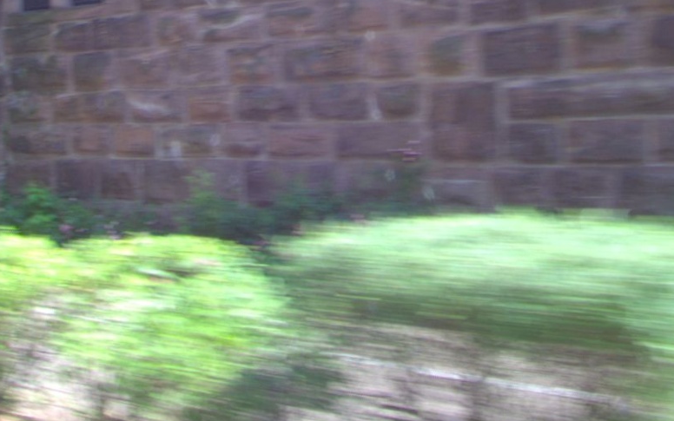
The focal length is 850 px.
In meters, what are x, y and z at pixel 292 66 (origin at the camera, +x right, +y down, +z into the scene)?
(-0.45, -1.37, 8.33)

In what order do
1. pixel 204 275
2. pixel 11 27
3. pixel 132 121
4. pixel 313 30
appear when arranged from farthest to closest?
pixel 11 27
pixel 132 121
pixel 313 30
pixel 204 275

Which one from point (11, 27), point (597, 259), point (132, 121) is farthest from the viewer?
point (11, 27)

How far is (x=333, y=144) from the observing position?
8.21 meters

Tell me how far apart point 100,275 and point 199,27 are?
269 cm

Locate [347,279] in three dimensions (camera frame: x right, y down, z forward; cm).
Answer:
(8, 51, 668)

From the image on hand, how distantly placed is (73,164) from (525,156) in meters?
5.37

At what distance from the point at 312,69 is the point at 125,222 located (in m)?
2.66

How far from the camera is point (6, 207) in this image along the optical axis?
1043 cm

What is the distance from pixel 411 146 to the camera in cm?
774

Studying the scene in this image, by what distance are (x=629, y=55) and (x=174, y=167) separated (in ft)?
15.7

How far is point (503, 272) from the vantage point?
632 cm

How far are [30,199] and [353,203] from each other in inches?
137

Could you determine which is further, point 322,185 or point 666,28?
point 322,185

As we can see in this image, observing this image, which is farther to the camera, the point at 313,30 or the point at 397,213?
the point at 313,30

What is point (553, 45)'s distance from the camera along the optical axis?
23.2ft

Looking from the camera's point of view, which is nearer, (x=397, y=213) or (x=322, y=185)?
(x=397, y=213)

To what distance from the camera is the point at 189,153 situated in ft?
29.7

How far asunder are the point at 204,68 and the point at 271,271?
8.79ft

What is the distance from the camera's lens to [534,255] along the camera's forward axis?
233 inches

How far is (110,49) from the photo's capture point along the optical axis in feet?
31.1

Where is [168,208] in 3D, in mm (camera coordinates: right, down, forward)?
(-1831, -23, 9247)

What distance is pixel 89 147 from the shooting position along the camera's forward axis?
32.0 feet
